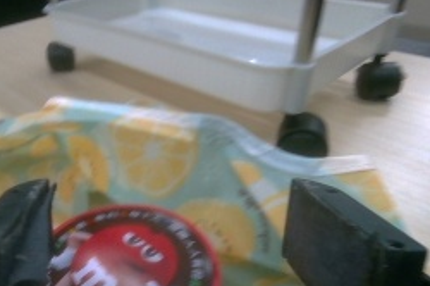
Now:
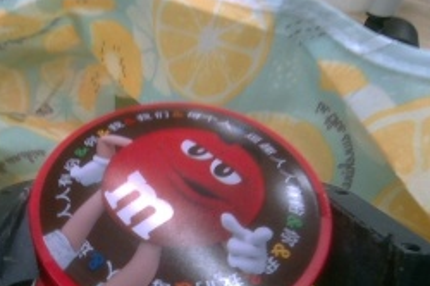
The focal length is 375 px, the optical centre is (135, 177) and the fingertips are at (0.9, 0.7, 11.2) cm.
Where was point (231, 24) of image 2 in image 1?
[166, 139]
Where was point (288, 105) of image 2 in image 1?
[217, 192]
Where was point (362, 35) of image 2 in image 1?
[254, 143]
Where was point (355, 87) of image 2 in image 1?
[254, 179]
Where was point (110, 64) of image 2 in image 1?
[83, 166]
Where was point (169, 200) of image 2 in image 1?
[114, 275]
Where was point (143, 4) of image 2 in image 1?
[102, 127]
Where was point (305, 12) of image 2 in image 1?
[218, 127]
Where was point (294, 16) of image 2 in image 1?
[211, 130]
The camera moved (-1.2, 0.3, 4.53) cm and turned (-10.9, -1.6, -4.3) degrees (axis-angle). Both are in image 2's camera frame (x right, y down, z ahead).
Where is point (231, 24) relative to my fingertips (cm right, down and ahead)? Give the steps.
Match in image 1: (166, 139)
Lens distortion: small
With the camera's turn undone = (166, 139) rotated by (10.9, 1.6, 4.3) degrees = (184, 67)
Parallax in x = 184 − 231 = -47 px
Pixels from centre = 184 − 135 = 49 px
Depth = (focal length × move right − pixels from centre × move ahead) / parallax = (375 × (-1.2) − 49 × 4.53) / (-47) = (-450 − 221.97) / (-47) = -671.97 / (-47) = 14.3 cm
Right of the camera = (x − centre x) × depth / focal length = (231 − 135) × 14.3 / 375 = 3.7 cm
Down from the camera = (y − centre y) × depth / focal length = (24 − 177) × 14.3 / 375 = -5.8 cm
Offset = (right, down, depth) − fingertips = (3.7, -5.8, 14.3) − (0.9, 0.7, 11.2) = (2.8, -6.5, 3.1) cm
Would the fingertips close on that exact spot? no
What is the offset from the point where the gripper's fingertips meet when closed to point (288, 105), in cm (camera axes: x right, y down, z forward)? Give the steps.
Match in image 1: (217, 192)
Lens distortion: small
With the camera's turn undone = (217, 192) rotated by (10.9, 1.6, 4.3) degrees = (230, 127)
Parallax in x = 230 − 288 = -58 px
Pixels from centre = 230 − 135 = 95 px
Depth = (focal length × move right − pixels from centre × move ahead) / parallax = (375 × (-1.2) − 95 × 4.53) / (-58) = (-450 − 430.35) / (-58) = -880.35 / (-58) = 15.2 cm
Right of the camera = (x − centre x) × depth / focal length = (288 − 135) × 15.2 / 375 = 6.2 cm
Down from the camera = (y − centre y) × depth / focal length = (105 − 177) × 15.2 / 375 = -2.9 cm
Offset = (right, down, depth) − fingertips = (6.2, -2.9, 15.2) − (0.9, 0.7, 11.2) = (5.3, -3.6, 4.0) cm
Would the fingertips close on that exact spot? no
